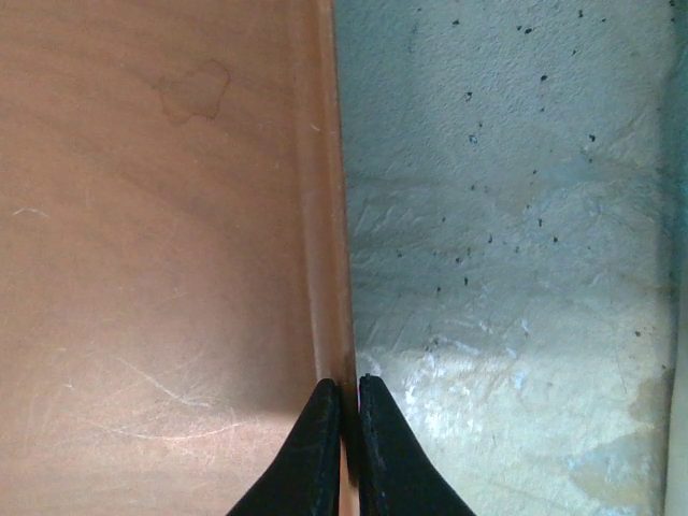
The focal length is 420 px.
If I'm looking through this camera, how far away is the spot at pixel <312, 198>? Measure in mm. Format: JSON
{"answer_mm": 94}
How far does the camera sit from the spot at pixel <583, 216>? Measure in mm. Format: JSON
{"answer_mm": 106}
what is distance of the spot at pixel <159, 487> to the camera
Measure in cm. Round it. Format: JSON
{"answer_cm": 11}
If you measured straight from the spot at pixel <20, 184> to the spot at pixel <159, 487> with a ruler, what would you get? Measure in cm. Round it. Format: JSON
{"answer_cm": 8}
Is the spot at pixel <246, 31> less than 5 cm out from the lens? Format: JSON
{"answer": false}
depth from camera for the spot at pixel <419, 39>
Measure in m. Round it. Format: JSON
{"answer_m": 0.10}
